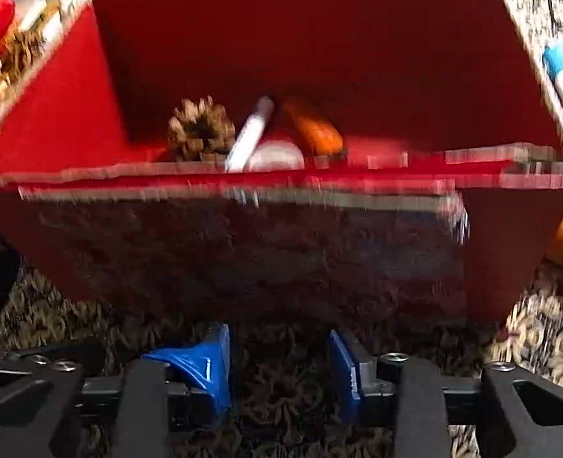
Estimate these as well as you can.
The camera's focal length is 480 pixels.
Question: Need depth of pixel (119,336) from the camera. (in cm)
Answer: around 30.5 centimeters

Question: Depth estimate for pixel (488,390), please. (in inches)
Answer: around 3.3 inches

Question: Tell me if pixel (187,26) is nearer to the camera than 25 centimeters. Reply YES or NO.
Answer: NO

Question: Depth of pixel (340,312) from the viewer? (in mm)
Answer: around 271 millimeters

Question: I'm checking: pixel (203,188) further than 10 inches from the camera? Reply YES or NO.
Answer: NO

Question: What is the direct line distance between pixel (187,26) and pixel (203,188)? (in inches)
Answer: around 8.1 inches

